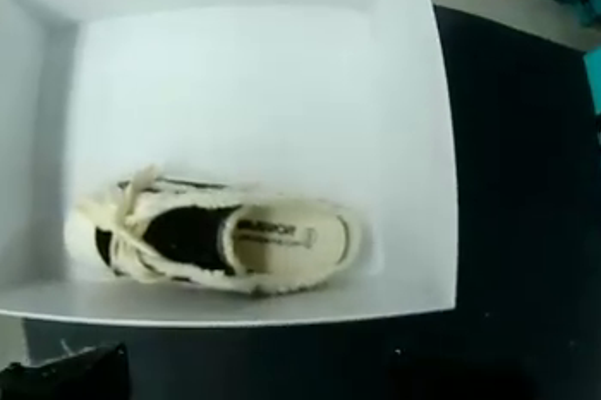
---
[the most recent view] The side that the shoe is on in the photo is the left.
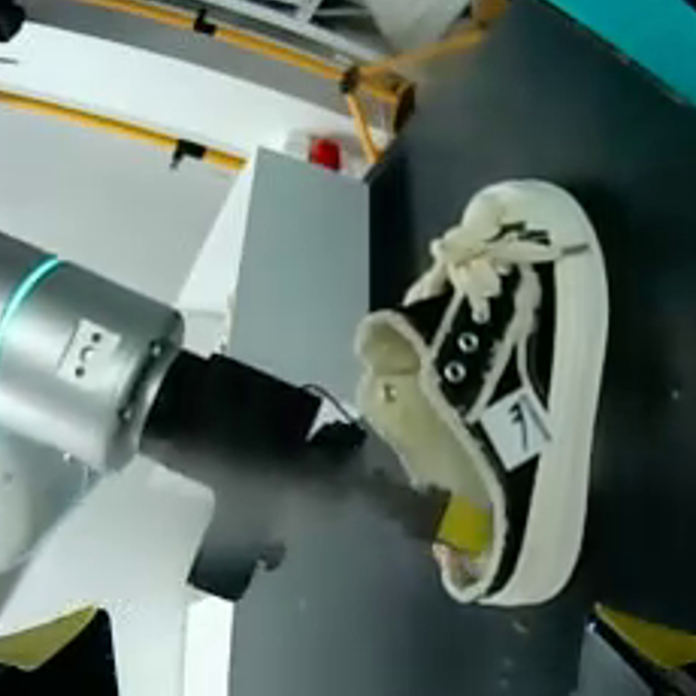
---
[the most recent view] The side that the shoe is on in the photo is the right.
